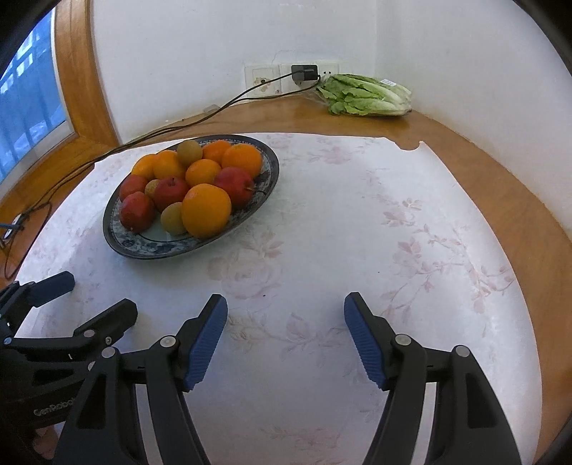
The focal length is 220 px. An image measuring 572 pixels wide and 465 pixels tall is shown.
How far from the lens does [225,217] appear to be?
0.135 m

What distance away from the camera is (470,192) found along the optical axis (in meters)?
0.211

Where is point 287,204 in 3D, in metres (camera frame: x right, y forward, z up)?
(0.000, 0.182, 0.030)

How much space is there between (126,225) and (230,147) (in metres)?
0.113

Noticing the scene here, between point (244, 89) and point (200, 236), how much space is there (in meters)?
0.471

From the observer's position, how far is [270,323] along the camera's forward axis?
4.66 inches

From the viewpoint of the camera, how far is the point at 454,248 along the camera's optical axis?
13.9 centimetres

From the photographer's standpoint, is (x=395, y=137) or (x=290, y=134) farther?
(x=395, y=137)

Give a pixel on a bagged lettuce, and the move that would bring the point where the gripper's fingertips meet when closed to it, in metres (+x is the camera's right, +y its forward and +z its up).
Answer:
(365, 95), offset (0.153, 0.220, 0.322)

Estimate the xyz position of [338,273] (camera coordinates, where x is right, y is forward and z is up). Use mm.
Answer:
(33, 137, -21)

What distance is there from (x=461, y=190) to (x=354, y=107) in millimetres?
285

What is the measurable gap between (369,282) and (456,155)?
338 millimetres

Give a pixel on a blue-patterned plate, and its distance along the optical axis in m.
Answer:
(150, 250), 0.141 m

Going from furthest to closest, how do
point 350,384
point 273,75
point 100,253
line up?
point 273,75
point 100,253
point 350,384

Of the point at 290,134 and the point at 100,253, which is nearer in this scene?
the point at 100,253

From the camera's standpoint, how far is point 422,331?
105 millimetres

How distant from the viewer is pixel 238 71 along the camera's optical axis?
15.72 inches

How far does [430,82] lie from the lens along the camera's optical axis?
37.0 cm

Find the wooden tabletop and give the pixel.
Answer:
[486, 171]

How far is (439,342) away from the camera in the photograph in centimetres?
9.8
